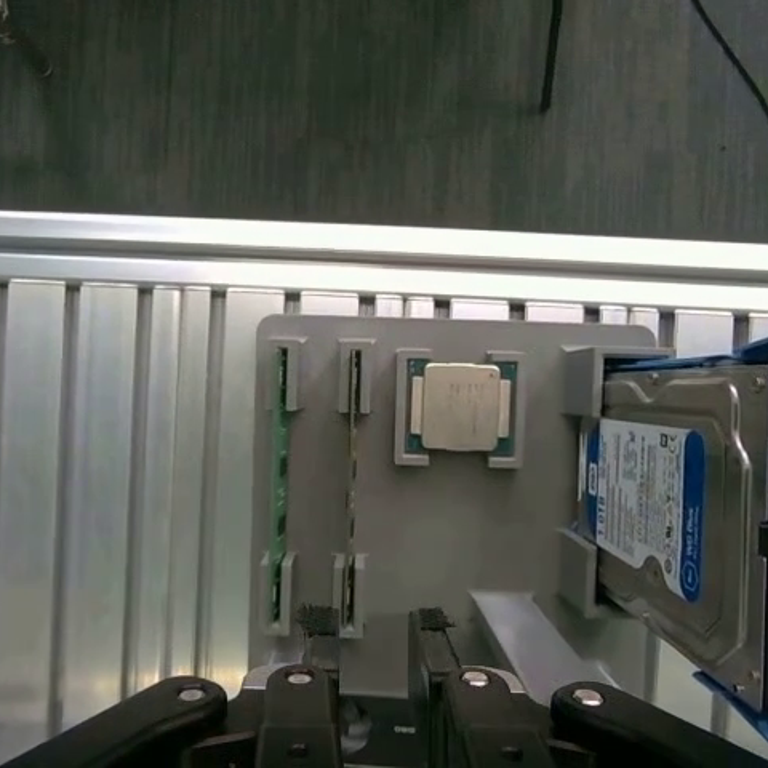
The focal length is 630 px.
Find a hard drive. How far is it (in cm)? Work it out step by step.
Location: (716, 544)
Endpoints: (706, 672), (715, 367)
Size in pixels = sqrt((715 - 706)^2 + (672 - 367)^2) = 305 px
Real size: about 10.0 cm
Distance = focal length * real size / size in pixels = 630 * 10.0 / 305 = 20.7 cm
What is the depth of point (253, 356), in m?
0.334
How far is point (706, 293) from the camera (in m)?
0.333
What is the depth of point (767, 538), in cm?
17.9
